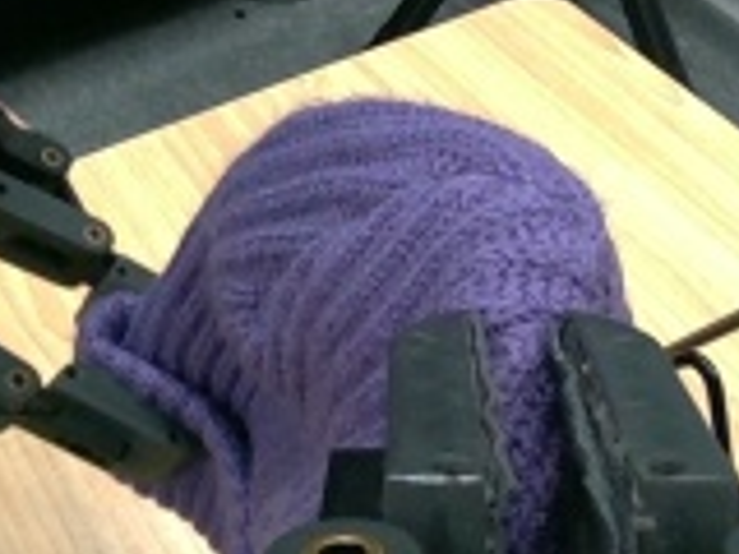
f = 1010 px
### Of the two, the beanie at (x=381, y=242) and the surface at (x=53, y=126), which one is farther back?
The surface at (x=53, y=126)

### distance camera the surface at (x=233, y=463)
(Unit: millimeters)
Around 215 mm

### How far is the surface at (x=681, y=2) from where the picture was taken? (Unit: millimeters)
Around 1667 mm

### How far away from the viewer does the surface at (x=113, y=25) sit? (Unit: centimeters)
Around 170 cm

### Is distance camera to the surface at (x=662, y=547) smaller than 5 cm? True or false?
False

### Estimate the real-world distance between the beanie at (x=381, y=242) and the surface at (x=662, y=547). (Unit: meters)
Around 0.08 m

